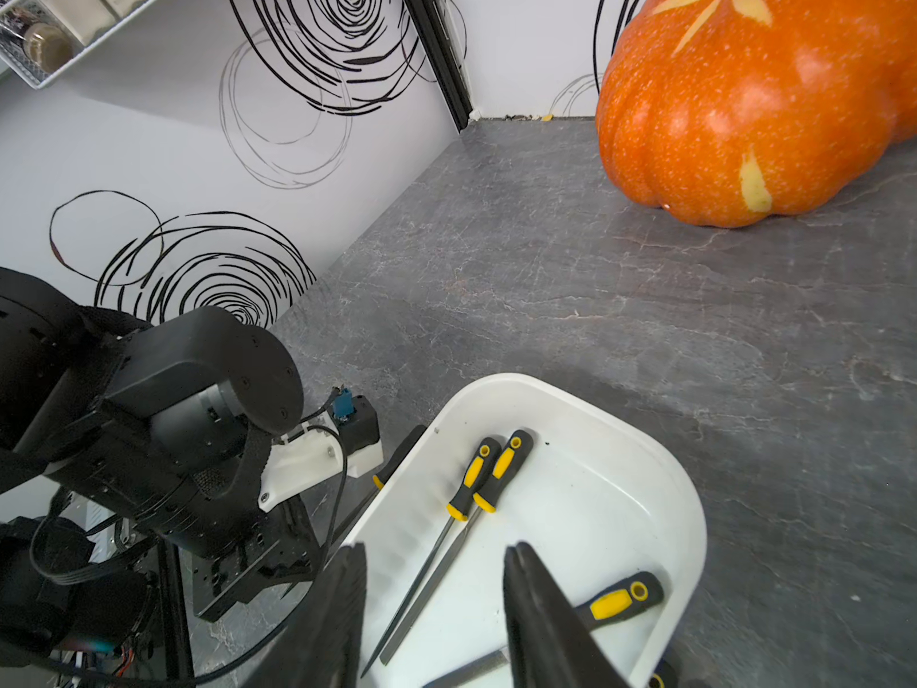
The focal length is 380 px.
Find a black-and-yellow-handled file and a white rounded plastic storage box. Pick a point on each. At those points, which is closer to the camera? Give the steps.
Black-and-yellow-handled file: at (518, 448), depth ≈ 28.4 cm
White rounded plastic storage box: at (599, 500), depth ≈ 25.4 cm
Depths: 25.4 < 28.4
Closer to the camera: white rounded plastic storage box
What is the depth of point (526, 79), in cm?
60.0
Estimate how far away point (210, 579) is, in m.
0.23
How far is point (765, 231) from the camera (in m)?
0.31
